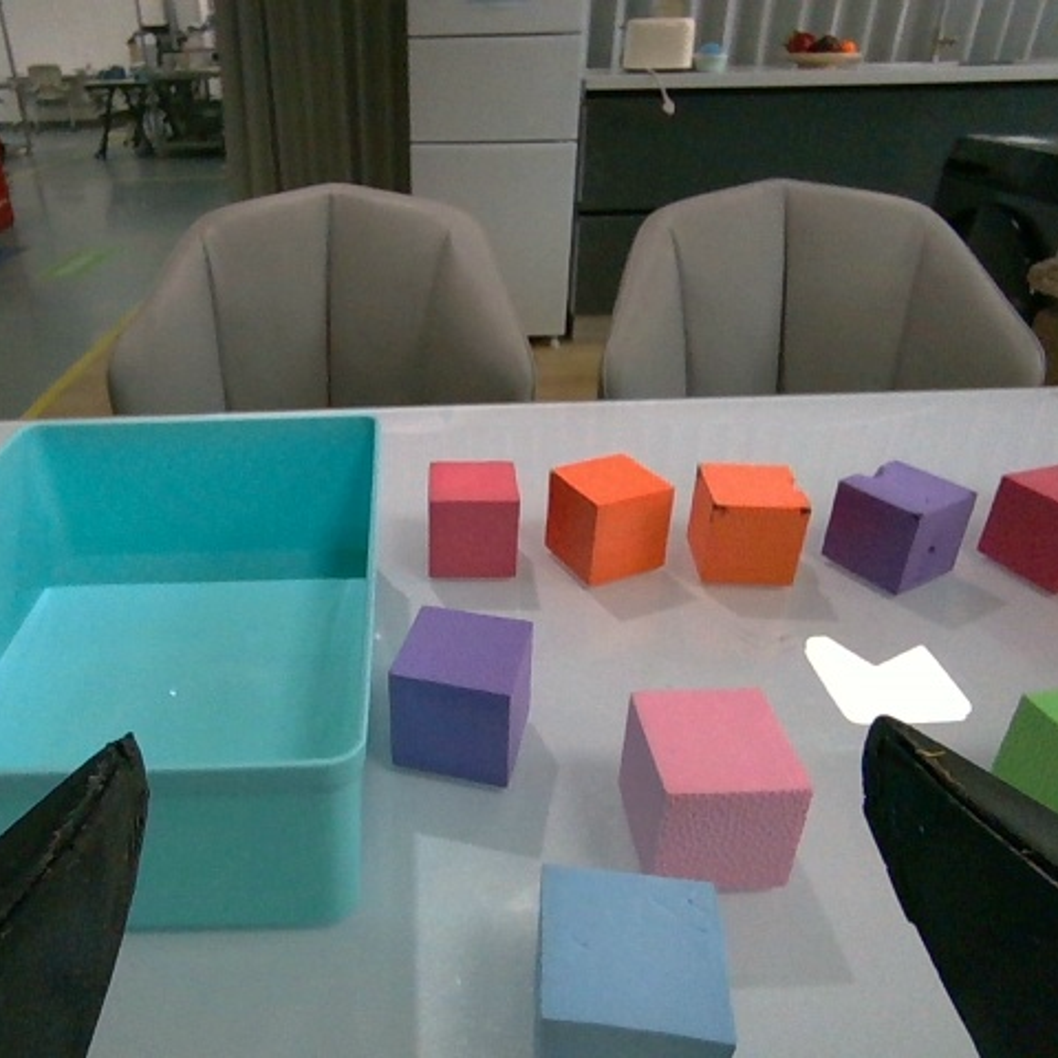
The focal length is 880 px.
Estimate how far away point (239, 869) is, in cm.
33.7
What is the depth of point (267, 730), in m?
0.469
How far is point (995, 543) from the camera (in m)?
0.585
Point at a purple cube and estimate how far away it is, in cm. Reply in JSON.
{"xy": [461, 693], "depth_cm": 40.2}
